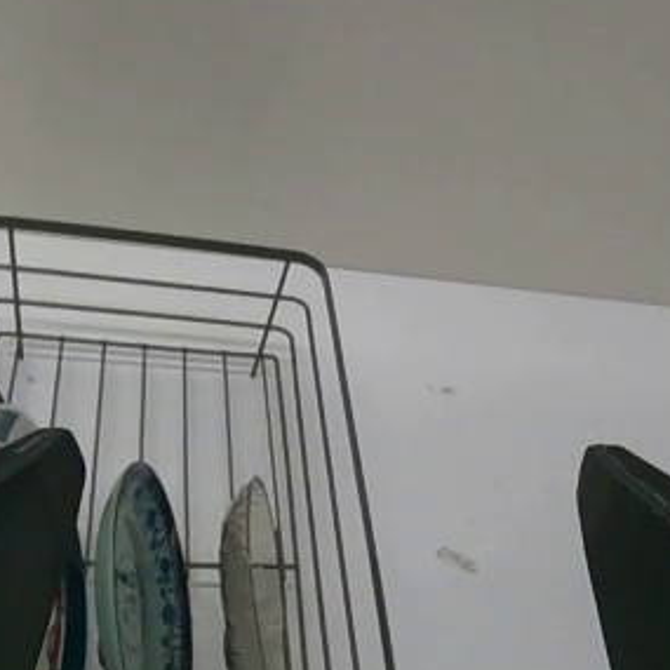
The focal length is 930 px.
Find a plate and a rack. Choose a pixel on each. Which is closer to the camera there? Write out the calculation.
Plate: pixel (144, 654), depth ≈ 42.6 cm
Rack: pixel (186, 356), depth ≈ 71.1 cm
Compare the depths: 42.6 < 71.1
Closer to the camera: plate
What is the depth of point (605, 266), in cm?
91.6
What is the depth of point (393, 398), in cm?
73.9
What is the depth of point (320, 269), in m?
0.666
